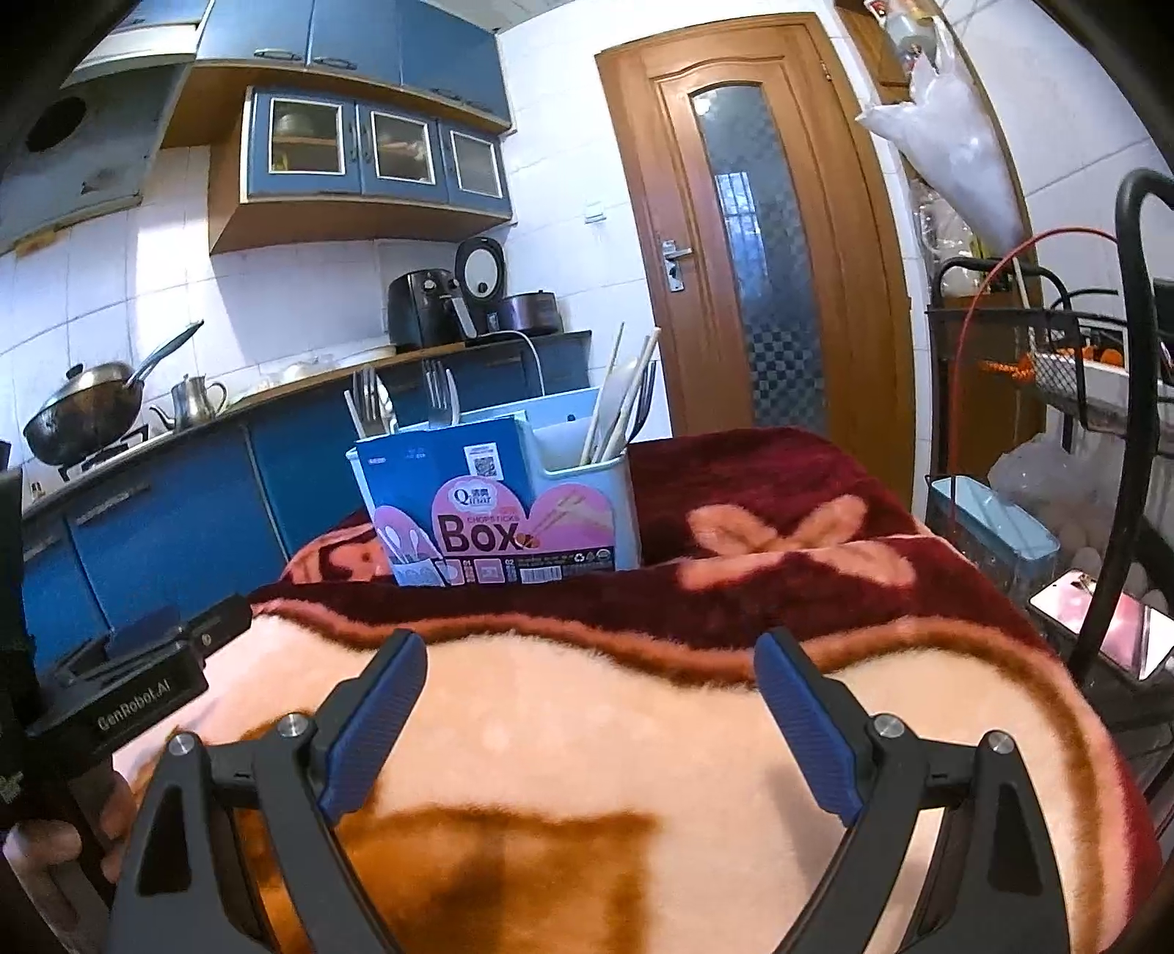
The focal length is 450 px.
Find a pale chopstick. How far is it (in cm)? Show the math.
Location: (617, 435)
Opposite edges: (606, 460), (660, 329)
Size in the image = √((660 - 606)² + (460 - 329)²) = 142 px
True size ≈ 8.7 cm
Distance = focal length · true size / size in the image = 450 · 8.7 / 142 = 27.6 cm
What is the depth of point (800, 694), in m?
0.08
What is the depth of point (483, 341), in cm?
120.4
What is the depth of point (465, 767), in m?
0.15
